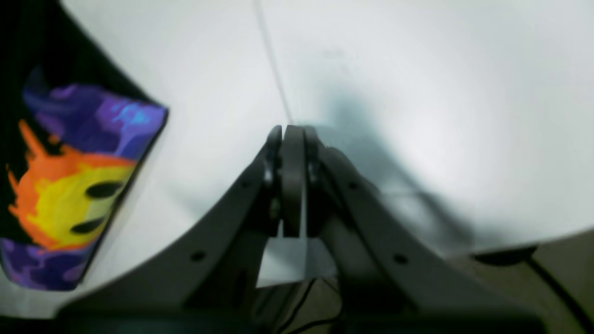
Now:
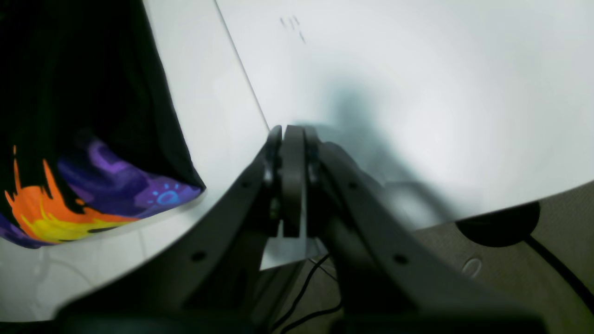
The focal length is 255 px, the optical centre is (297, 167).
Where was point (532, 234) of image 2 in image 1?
[533, 254]
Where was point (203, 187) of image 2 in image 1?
hidden
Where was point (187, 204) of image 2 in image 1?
hidden
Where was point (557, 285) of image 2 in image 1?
[554, 306]
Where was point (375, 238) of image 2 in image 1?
on the gripper
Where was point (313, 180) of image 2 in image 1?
on the gripper
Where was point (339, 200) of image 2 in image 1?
on the gripper
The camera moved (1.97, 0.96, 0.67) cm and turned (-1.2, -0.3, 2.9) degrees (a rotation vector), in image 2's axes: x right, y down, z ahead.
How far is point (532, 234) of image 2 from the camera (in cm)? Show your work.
In image 1: (533, 254)
Lens distortion: small
Without the rotation = (533, 254) rotated by (1.2, 0.3, -2.9) degrees = (538, 236)
Parallax in x = 538 - 532 = 6 px, too small to triangulate
Depth by eye ~ 77.0 cm
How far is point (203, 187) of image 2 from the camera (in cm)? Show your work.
In image 1: hidden, so can't triangulate
Depth by eye ~ 17.1 cm
